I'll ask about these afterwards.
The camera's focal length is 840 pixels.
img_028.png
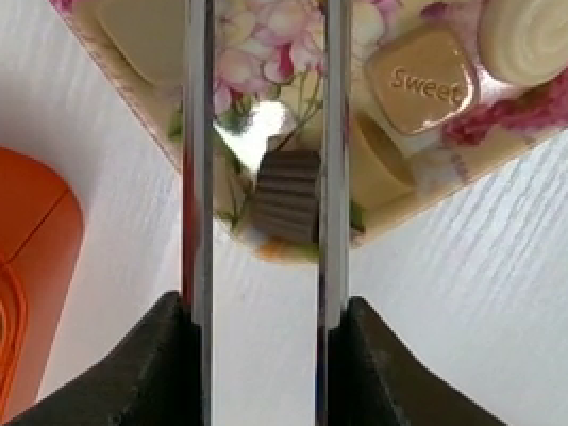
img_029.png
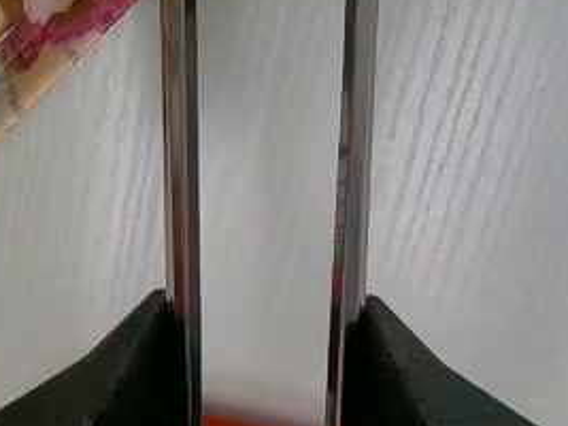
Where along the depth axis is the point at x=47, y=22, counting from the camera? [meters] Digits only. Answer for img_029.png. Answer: 0.198
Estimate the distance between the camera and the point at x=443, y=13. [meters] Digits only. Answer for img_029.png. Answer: 0.204
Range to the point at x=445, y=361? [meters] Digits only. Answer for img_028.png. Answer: 0.259
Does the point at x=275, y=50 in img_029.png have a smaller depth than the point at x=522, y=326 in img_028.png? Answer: Yes
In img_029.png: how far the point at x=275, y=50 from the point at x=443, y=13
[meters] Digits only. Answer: 0.042
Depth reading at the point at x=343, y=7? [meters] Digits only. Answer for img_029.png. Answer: 0.202
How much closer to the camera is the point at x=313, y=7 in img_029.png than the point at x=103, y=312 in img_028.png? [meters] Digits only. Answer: 0.057
